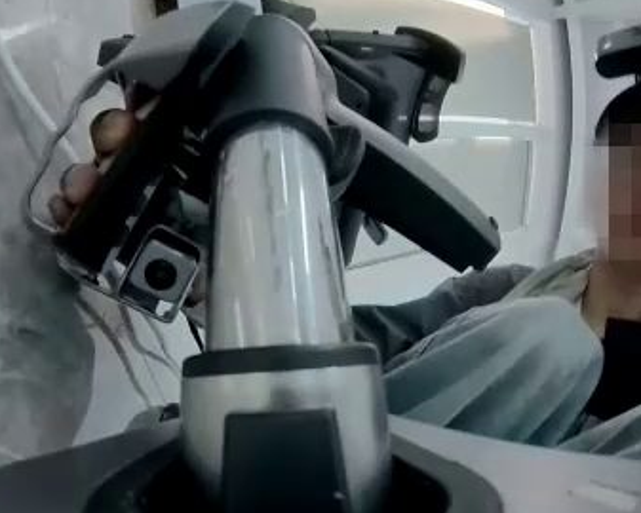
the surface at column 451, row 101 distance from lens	1.7 m
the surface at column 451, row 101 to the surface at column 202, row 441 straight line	2.1 m
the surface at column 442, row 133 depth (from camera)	1.7 m
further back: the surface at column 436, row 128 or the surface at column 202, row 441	the surface at column 436, row 128
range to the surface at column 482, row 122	1.7 m
